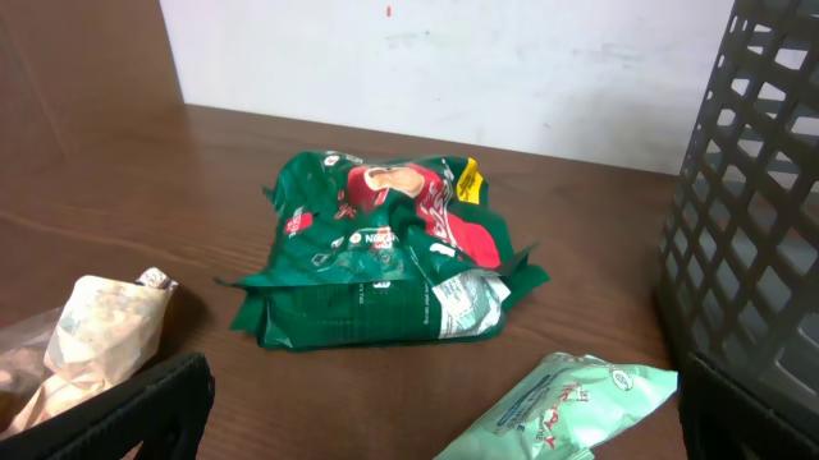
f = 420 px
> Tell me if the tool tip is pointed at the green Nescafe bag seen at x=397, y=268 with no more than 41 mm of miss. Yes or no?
no
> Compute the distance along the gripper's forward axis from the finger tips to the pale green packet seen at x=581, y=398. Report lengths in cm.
To be level with the pale green packet seen at x=581, y=398, the gripper must still advance 8.4 cm.
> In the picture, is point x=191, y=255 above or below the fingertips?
In the picture, point x=191, y=255 is above the fingertips.
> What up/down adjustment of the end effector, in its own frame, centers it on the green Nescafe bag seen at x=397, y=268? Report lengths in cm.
For the arm to point straight at the green Nescafe bag seen at x=397, y=268, its up/down shift in gripper coordinates is 7.2 cm down.
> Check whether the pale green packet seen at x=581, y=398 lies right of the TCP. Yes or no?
yes
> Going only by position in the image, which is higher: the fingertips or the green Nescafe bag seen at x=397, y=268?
In the image, the green Nescafe bag seen at x=397, y=268 appears higher than the fingertips.
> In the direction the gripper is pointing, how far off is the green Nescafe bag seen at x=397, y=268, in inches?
The approach-axis offset between the TCP and the green Nescafe bag seen at x=397, y=268 is 6.5 in.
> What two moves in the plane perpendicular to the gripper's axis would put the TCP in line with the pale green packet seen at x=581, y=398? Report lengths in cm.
Aligning the claw with the pale green packet seen at x=581, y=398 in the end effector's frame takes 8.8 cm to the right and 10.1 cm down.
